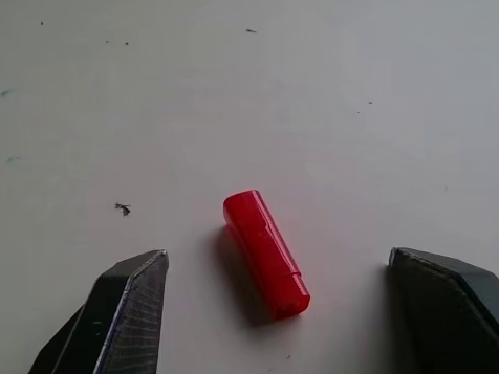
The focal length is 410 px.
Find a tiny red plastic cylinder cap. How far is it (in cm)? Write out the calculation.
Position in the image: (265, 254)
Endpoints: (236, 194), (296, 314)
Span in the image = √((296 - 236)² + (314 - 194)²) = 134 px
Real span ≈ 3.3 cm
Distance from the camera = focal length × real span / span in the image = 410 × 3.3 / 134 = 10.1 cm
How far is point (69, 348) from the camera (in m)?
0.062
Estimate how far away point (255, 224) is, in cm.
10.1
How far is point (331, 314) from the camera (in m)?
0.098
